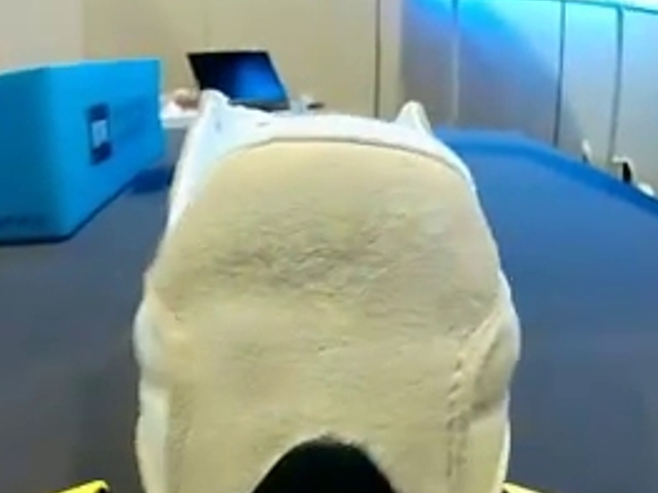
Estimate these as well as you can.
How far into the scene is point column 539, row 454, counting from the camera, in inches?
6.9 inches.

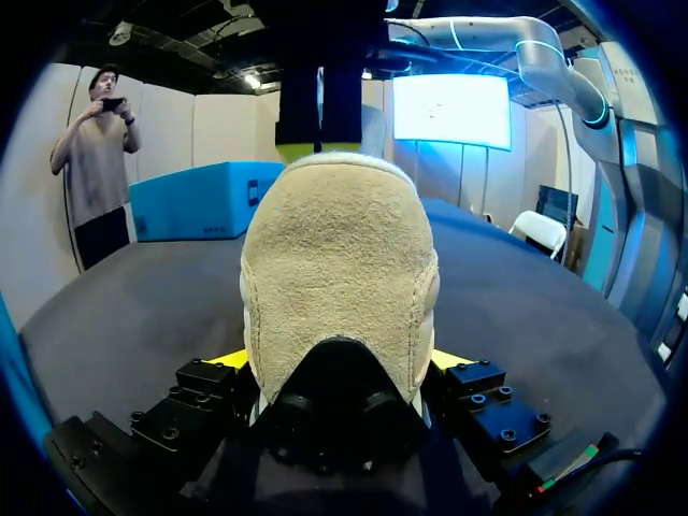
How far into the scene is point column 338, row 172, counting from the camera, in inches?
2.8 inches.

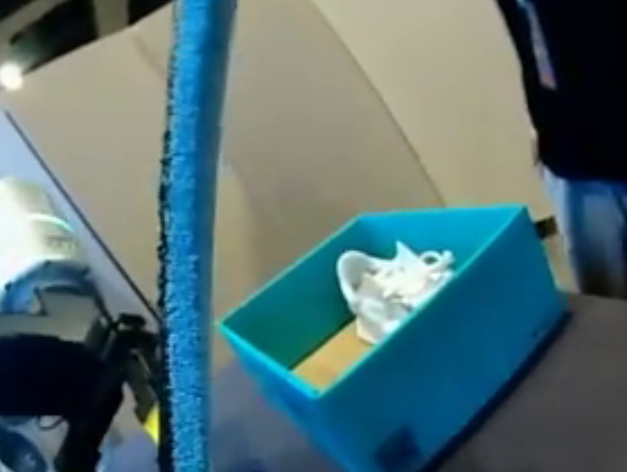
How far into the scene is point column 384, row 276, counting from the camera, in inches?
23.8 inches.

